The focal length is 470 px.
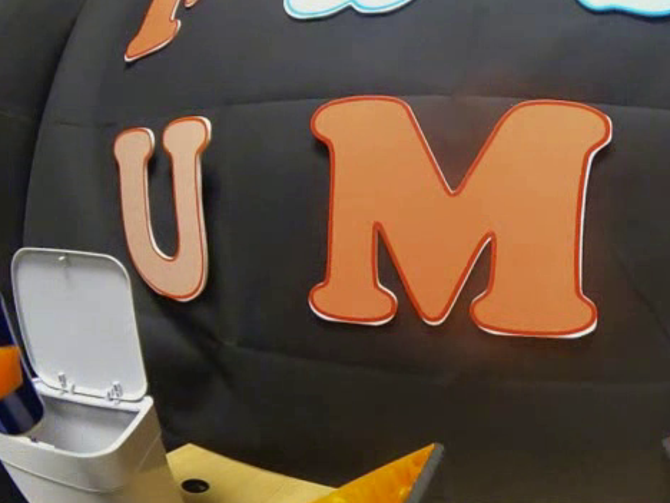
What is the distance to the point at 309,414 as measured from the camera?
2.199ft

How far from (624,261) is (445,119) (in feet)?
0.909

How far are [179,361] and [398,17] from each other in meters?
0.686

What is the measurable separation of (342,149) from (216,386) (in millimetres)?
492

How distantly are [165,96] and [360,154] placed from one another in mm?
395

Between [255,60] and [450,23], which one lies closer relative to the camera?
[450,23]

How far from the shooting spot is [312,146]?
0.583 meters

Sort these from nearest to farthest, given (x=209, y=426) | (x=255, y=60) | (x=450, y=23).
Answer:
1. (x=450, y=23)
2. (x=255, y=60)
3. (x=209, y=426)

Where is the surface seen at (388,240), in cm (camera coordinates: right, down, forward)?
(6.3, -1.5, 53.8)

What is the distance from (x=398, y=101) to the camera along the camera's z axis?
52.2 centimetres

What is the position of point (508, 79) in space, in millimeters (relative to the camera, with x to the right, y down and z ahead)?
(184, -226, 464)

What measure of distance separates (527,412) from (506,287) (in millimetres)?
194

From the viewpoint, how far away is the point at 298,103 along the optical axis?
1.945 ft

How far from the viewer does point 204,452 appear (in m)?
0.866

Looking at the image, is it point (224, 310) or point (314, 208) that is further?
point (224, 310)

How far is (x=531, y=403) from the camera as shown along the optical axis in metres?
0.504

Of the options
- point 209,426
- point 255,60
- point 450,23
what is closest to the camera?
point 450,23

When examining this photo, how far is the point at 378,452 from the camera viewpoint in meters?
0.637

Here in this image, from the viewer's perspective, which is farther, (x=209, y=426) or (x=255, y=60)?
(x=209, y=426)

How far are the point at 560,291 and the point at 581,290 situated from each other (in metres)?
0.025

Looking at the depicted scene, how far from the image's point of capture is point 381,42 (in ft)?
1.768

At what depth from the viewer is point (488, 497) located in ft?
1.926

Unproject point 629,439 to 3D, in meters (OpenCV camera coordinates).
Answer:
(0.353, 0.289, 0.458)
